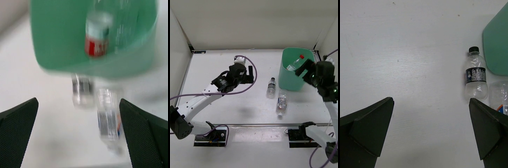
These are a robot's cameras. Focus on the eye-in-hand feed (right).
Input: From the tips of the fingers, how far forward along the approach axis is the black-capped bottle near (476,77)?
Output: Approx. 17.2 cm.
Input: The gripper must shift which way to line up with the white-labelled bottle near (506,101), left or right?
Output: Hmm, right.
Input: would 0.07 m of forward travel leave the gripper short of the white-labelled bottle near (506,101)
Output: yep
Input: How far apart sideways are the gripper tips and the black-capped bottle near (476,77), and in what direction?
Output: 11.5 cm to the right to line up with the black-capped bottle near (476,77).
